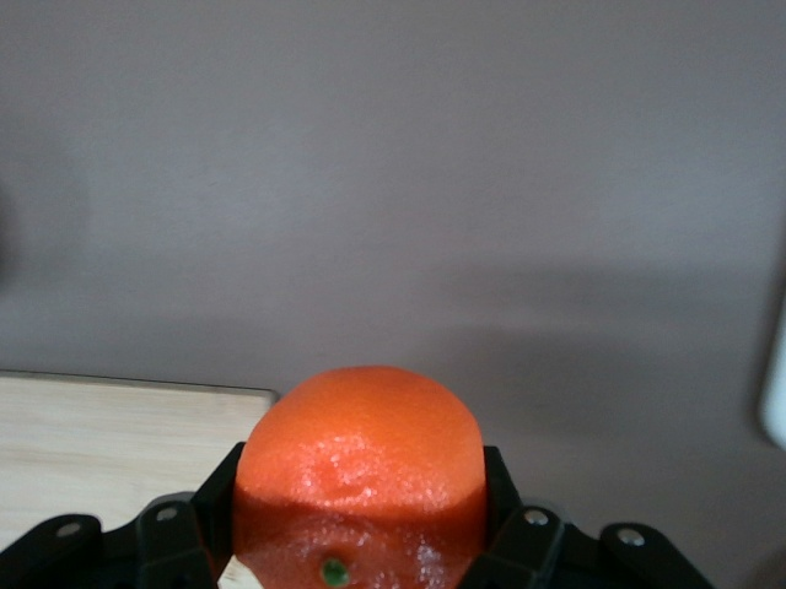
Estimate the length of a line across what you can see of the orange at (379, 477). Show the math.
True size ≈ 6.7 cm
Opposite edges: (236, 477), (484, 477)
Size in pixels = 484 − 236 = 248 px
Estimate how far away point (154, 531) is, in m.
0.10
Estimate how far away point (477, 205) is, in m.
0.34
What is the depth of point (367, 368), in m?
0.14
